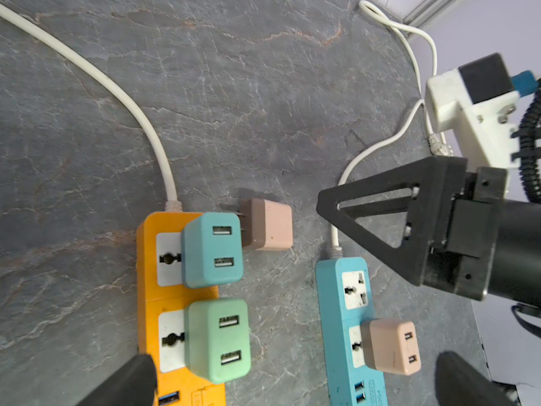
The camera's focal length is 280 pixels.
Q: If the photo were a map with north at the top, would the green adapter at (x=219, y=339) be south of the teal adapter at (x=213, y=250)?
A: yes
Q: Scanning this photo from top to bottom, which do you reach first, the green adapter at (x=219, y=339) or the teal adapter at (x=213, y=250)?
A: the teal adapter
